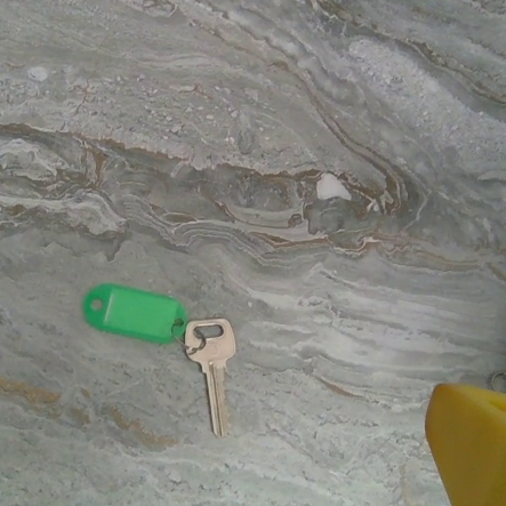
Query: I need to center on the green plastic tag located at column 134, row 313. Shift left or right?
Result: Left.
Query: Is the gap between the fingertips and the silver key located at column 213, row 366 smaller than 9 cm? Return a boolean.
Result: False
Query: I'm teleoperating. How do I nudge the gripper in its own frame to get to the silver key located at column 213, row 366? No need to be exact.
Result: 1 cm right, then 7 cm down, then 10 cm forward.
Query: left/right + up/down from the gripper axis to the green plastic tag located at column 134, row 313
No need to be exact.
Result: 3 cm left, then 5 cm down.
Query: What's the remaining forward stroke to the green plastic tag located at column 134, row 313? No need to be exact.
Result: Around 11 cm.
